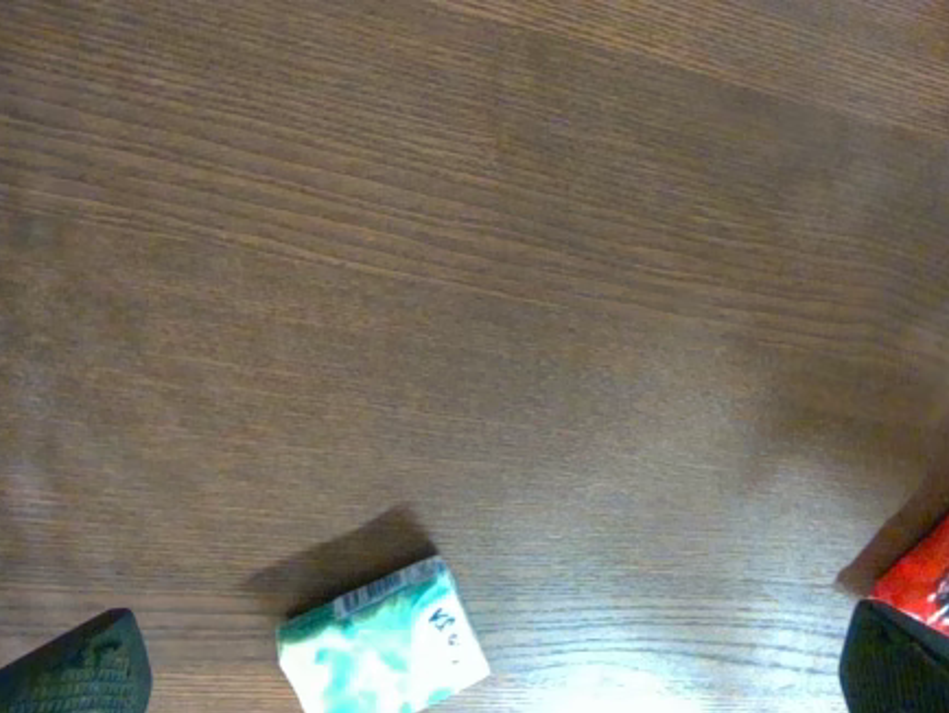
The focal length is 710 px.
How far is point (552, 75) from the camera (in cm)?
28.3
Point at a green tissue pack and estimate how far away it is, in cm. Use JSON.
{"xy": [379, 648], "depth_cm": 28.2}
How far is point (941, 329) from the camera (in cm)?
34.7
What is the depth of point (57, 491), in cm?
27.1
